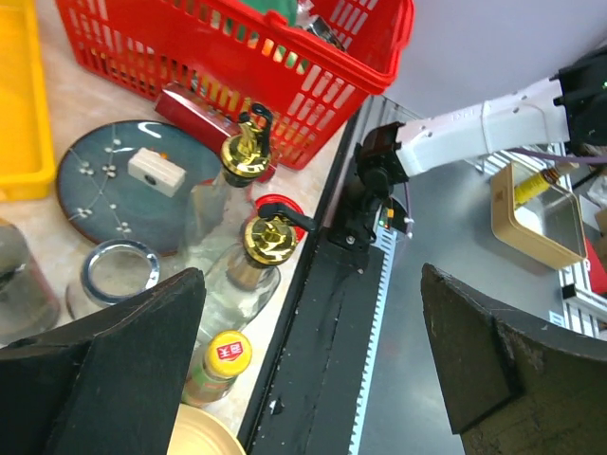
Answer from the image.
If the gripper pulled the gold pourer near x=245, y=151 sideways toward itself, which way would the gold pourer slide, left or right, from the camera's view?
Right
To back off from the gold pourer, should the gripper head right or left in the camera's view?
Right
